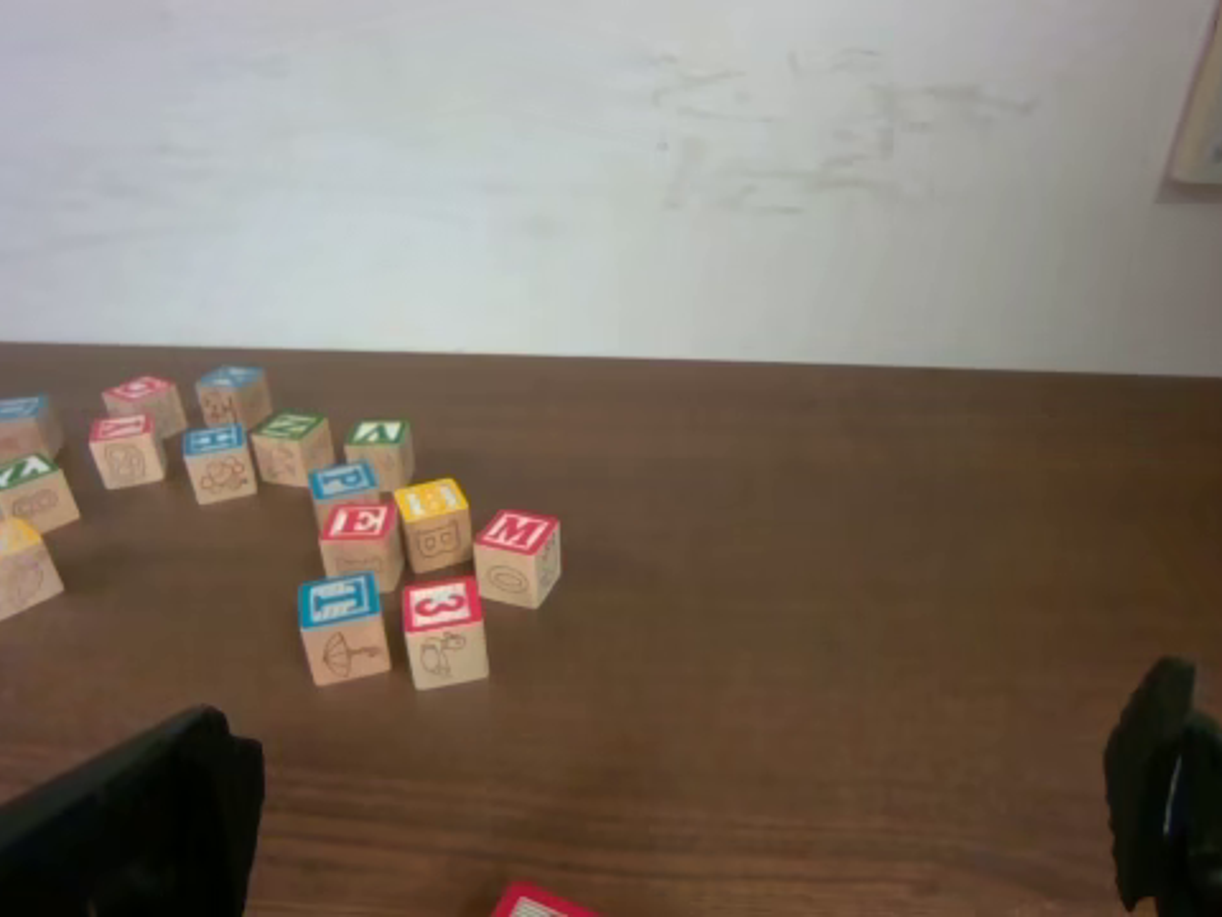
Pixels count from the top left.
Q: is the wooden block at 339,615 thinner than 1 cm across
A: No
